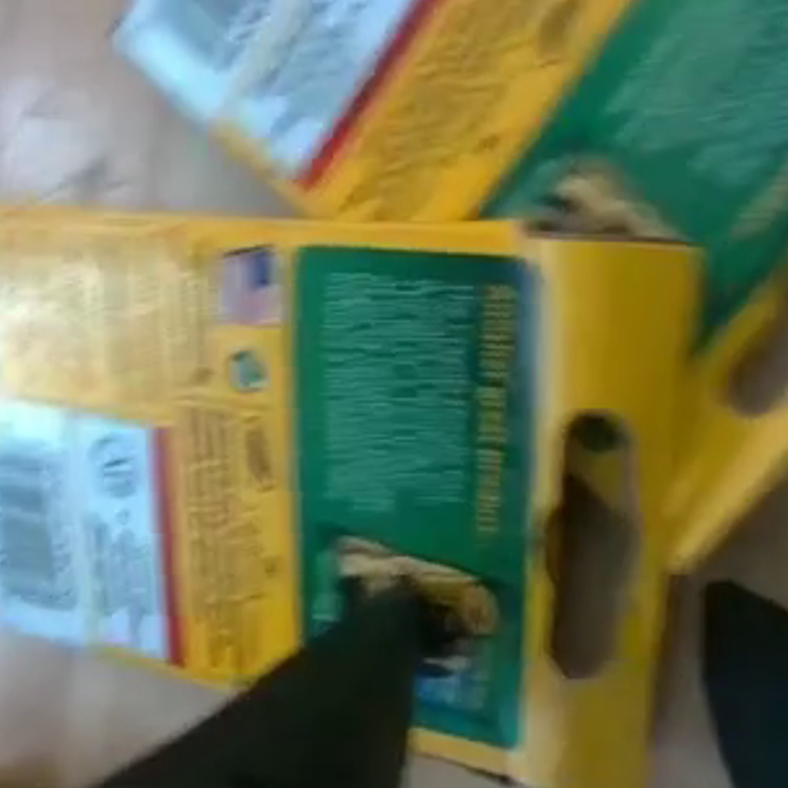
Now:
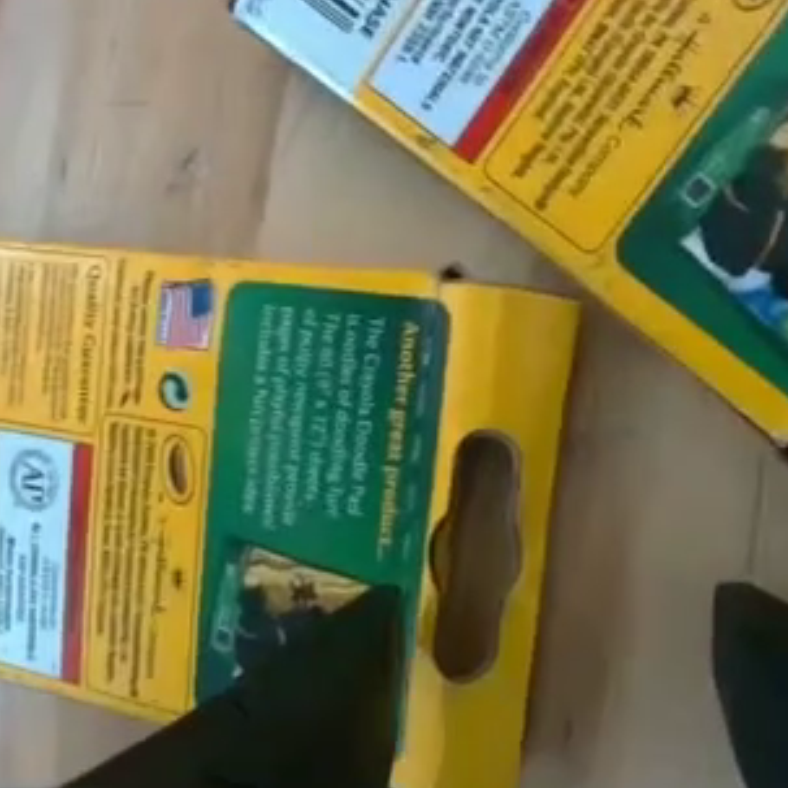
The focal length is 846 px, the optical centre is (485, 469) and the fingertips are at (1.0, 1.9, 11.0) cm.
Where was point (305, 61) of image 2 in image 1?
[174, 93]
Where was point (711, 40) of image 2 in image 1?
[513, 91]
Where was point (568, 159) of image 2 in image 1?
[389, 195]
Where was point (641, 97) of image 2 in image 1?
[453, 142]
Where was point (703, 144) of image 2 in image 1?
[506, 187]
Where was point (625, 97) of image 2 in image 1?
[440, 141]
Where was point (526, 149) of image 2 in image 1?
[354, 184]
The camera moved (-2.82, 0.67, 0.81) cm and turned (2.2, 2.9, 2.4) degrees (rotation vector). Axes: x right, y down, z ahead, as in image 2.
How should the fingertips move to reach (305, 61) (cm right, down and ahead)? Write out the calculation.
Match in image 1: (174, 93)
Lens distortion: small
With the camera's turn undone = (174, 93) rotated by (-2.2, -2.9, -2.4) degrees = (115, 138)
Parallax in x = 115 − 305 = -190 px
Pixels from centre = 115 − 485 = -370 px
Depth = (focal length × move right − pixels from centre × move ahead) / parallax = (846 × (-2.82) − (-370) × 0.81) / (-190) = (-2385.72 − (-299.7)) / (-190) = -2086.02 / (-190) = 11.0 cm
Right of the camera = (x − centre x) × depth / focal length = (305 − 485) × 11.0 / 846 = -2.3 cm
Down from the camera = (y − centre y) × depth / focal length = (61 − 469) × 11.0 / 846 = -5.3 cm
Offset = (right, down, depth) − fingertips = (-2.3, -5.3, 11.0) − (1.0, 1.9, 11.0) = (-3.3, -7.2, 0.0) cm
Between the fingers? no
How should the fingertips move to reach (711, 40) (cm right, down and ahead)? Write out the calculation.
Match in image 1: (513, 91)
Lens distortion: small
With the camera's turn undone = (513, 91) rotated by (-2.2, -2.9, -2.4) degrees = (455, 129)
Parallax in x = 455 − 711 = -256 px
Pixels from centre = 455 − 485 = -30 px
Depth = (focal length × move right − pixels from centre × move ahead) / parallax = (846 × (-2.82) − (-30) × 0.81) / (-256) = (-2385.72 − (-24.3)) / (-256) = -2361.42 / (-256) = 9.2 cm
Right of the camera = (x − centre x) × depth / focal length = (711 − 485) × 9.2 / 846 = 2.5 cm
Down from the camera = (y − centre y) × depth / focal length = (40 − 469) × 9.2 / 846 = -4.7 cm
Offset = (right, down, depth) − fingertips = (2.5, -4.7, 9.2) − (1.0, 1.9, 11.0) = (1.5, -6.6, -1.8) cm
Between the fingers? no
